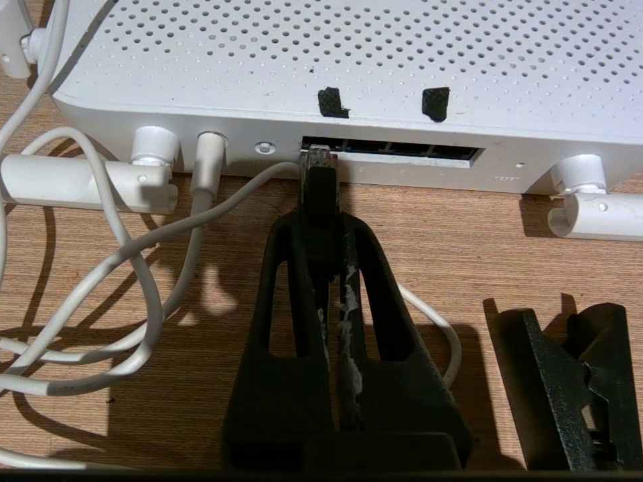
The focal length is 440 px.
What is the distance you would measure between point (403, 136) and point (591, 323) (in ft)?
0.258

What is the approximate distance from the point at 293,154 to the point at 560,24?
95mm

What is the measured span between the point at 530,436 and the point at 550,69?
0.355 feet

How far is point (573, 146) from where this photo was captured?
0.446 ft

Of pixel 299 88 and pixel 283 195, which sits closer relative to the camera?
pixel 299 88

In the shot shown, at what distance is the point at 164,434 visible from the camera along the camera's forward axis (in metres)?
0.121

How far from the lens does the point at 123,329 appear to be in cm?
13.0

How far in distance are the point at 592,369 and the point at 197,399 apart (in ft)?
0.363

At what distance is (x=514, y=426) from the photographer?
13.4 cm

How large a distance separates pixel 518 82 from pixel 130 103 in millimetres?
113

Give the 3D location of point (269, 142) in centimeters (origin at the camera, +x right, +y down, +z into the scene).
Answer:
(-1.6, -3.0, 13.2)

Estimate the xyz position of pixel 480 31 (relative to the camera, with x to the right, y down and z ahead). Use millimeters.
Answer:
(49, -65, 141)

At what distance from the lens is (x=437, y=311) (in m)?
0.144

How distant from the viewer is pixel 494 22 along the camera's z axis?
143 millimetres

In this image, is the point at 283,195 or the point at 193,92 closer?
the point at 193,92

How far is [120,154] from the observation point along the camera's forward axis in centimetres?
13.7

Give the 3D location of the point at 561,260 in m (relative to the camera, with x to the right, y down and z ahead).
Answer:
(0.082, 0.007, 0.158)

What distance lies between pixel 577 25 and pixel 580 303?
0.295 ft

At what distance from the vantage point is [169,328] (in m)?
0.132

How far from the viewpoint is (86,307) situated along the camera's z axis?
130mm
